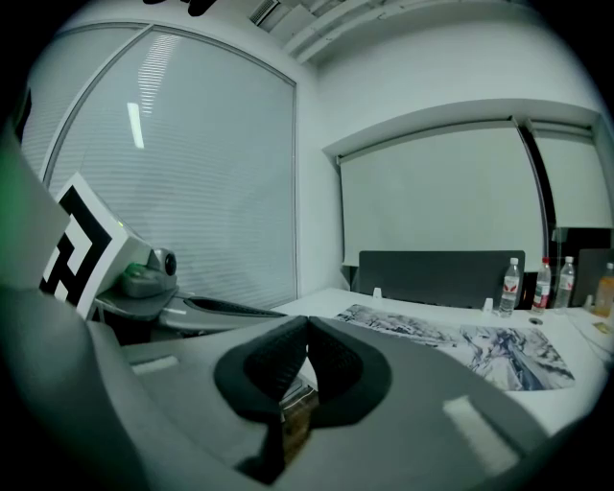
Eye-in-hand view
Prompt: Say the depth of the surface at <347, 180>. Use cm. Round it. Reply in plain English.
Response: Estimated at 102 centimetres.

Prompt: Quick one: depth of the surface at <377, 261>? Use cm. Round it. Reply in plain English.
Response: That's 71 centimetres.

Prompt: Estimate depth: the surface at <317, 150>. Use cm. Round it. Reply in plain English.
Response: Maybe 95 centimetres.

Prompt: Please determine how far apart the surface at <377, 261> and the surface at <347, 180> are. Use cm. Round it. Reply in plain English.
Response: Straight line: 65 centimetres.

Prompt: What's the depth of the surface at <366, 177> in this frame? Use cm. Round it. Reply in plain English.
Response: Somewhere near 92 centimetres.

Prompt: Depth to the surface at <218, 204>, please. Use cm. Round it. Reply in plain English.
Response: I'd estimate 53 centimetres.

Prompt: The surface at <427, 327> and the surface at <389, 226>: which one is nearer to the camera? Reply in plain English.
Response: Pretty sure it's the surface at <427, 327>.

